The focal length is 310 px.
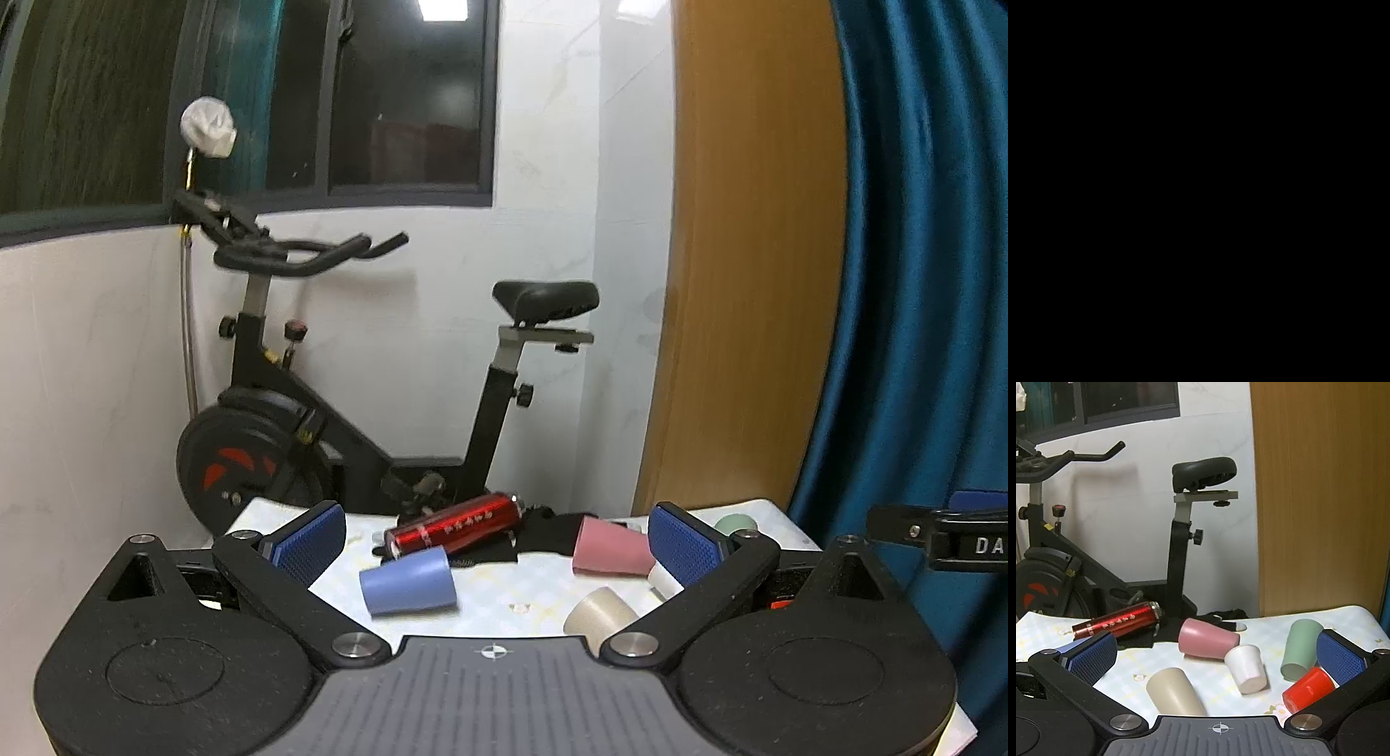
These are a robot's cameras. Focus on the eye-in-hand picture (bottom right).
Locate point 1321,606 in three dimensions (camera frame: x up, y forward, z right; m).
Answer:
(-0.090, 0.681, 0.279)

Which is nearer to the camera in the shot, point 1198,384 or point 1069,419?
point 1198,384

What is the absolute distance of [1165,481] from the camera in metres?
1.194

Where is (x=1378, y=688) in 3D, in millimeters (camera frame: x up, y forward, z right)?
(-32, 67, 46)

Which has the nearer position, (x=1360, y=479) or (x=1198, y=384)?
(x=1360, y=479)

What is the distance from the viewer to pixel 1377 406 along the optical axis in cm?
47.1

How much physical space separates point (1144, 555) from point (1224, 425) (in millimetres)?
644

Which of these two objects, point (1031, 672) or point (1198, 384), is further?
point (1198, 384)

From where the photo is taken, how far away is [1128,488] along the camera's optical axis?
1222 mm

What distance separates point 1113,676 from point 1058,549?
0.701 meters

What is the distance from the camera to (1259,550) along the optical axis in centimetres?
64.0

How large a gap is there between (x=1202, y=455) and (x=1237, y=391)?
29.1cm

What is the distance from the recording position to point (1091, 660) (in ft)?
0.334

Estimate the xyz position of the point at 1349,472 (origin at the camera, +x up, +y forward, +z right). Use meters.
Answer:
(0.194, 0.540, 0.291)

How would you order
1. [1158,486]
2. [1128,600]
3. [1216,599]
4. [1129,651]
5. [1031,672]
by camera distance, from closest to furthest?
[1031,672], [1129,651], [1128,600], [1158,486], [1216,599]

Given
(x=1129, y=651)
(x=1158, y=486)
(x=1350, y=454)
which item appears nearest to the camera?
(x=1350, y=454)

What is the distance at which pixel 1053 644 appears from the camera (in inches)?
25.27

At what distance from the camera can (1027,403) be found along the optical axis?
121.8cm

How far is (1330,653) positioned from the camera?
0.107 m

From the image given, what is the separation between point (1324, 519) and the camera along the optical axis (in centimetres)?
59.1

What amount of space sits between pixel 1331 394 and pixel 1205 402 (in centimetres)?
68.8

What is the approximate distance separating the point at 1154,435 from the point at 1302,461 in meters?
0.766

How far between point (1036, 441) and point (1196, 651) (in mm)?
1308
